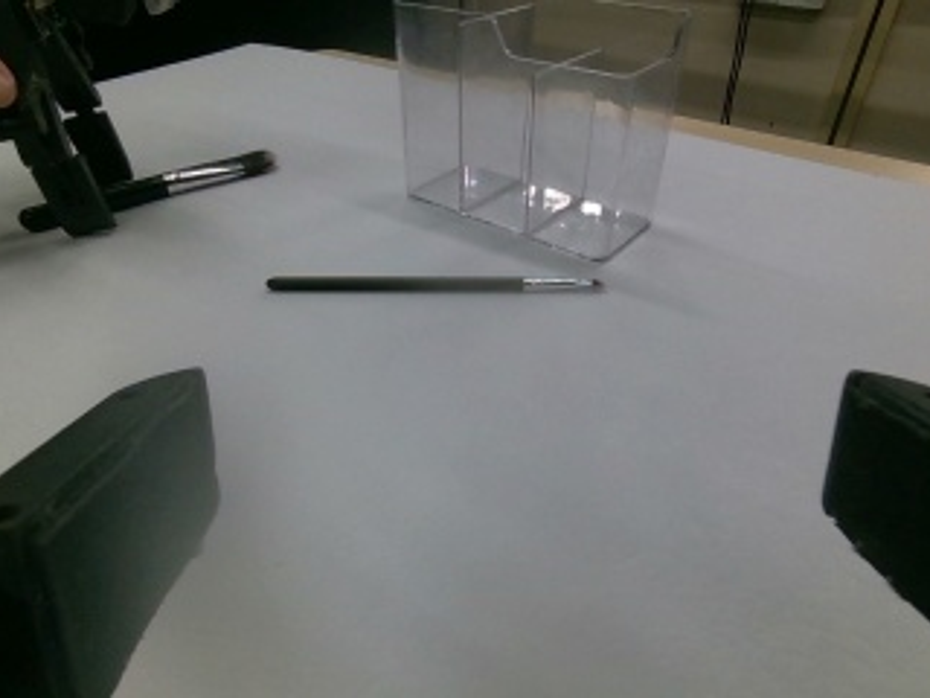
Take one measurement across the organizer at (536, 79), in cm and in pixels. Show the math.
Physical span ≈ 13.1 cm
Edges: (405, 129), (666, 129)
Apparent span = 666 − 405 = 261 px
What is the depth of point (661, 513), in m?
0.18
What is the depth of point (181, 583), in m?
0.17
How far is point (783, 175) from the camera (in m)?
0.38
